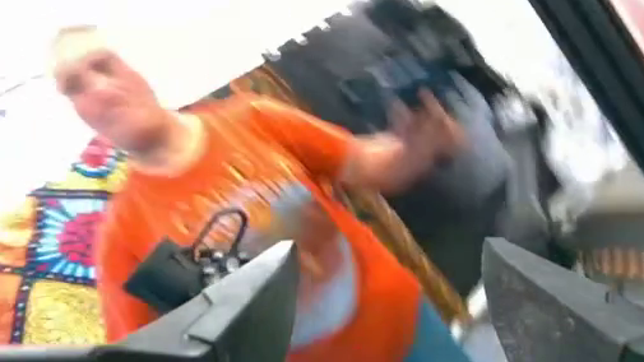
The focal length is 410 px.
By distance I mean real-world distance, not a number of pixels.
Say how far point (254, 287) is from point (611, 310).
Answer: About 6.0 centimeters.
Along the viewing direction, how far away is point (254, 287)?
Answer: About 7.7 centimeters.
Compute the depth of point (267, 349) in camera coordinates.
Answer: About 7.8 centimeters.
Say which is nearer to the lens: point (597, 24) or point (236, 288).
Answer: Point (236, 288).
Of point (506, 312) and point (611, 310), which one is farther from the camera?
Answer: Point (506, 312).
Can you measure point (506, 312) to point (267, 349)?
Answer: About 5.4 centimeters.
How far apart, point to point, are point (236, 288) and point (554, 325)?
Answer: About 6.0 centimeters.
